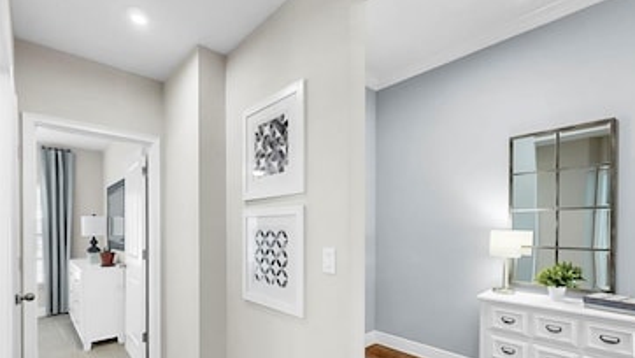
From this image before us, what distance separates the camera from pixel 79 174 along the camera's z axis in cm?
485

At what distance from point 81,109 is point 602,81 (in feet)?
11.3

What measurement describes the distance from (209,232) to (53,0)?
4.94 ft

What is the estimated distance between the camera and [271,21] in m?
2.15

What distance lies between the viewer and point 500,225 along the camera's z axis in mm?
2849

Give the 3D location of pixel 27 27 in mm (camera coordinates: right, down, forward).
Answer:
(-1739, -877, 2120)

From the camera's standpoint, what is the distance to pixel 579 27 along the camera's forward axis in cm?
263

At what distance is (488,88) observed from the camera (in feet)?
9.99

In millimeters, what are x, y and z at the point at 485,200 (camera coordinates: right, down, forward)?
(1325, 213, 2953)

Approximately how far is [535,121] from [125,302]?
12.7ft

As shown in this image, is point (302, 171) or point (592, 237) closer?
point (302, 171)

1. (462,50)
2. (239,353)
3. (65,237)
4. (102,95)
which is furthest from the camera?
(65,237)

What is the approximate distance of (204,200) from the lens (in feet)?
7.46

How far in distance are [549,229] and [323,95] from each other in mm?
2005

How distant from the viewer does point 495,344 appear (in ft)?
7.84

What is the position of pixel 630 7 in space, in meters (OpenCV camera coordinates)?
(1.86, -0.99, 2.44)

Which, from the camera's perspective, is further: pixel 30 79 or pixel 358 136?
pixel 30 79

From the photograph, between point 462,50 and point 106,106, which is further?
point 462,50

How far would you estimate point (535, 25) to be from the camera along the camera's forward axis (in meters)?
2.81

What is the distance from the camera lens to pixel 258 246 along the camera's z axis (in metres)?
2.06

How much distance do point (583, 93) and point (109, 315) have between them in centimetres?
435

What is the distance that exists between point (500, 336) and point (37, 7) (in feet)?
11.3

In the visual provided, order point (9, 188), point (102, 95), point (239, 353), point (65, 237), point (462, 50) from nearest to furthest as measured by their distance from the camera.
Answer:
point (9, 188) → point (239, 353) → point (102, 95) → point (462, 50) → point (65, 237)
